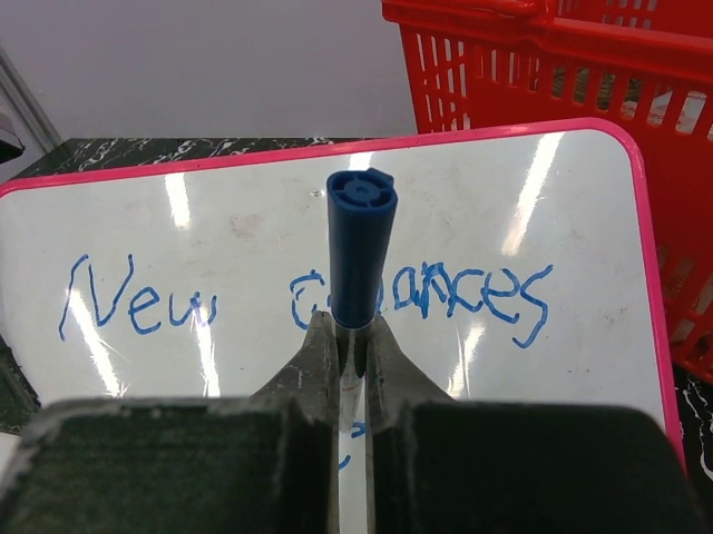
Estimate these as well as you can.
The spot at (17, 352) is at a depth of 232 mm.
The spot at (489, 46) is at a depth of 293 mm.
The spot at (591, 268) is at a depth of 215 mm.
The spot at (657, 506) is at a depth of 29 mm.
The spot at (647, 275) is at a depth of 210 mm.
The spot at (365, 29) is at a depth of 571 mm.
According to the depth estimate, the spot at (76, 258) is 240 mm from the camera.
